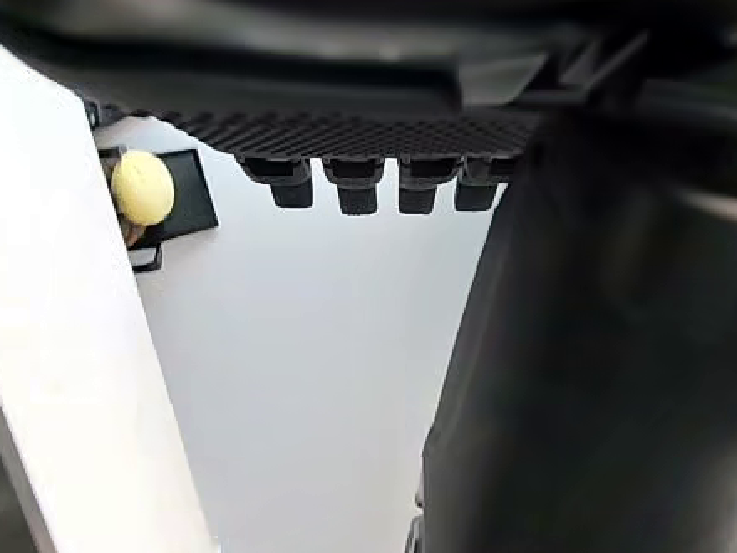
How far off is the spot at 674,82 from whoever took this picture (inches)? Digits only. 1.9
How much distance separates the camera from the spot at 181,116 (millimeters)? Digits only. 64
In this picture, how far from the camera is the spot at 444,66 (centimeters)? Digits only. 5.0
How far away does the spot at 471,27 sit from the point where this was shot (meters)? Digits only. 0.046
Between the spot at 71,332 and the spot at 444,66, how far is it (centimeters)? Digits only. 58.6
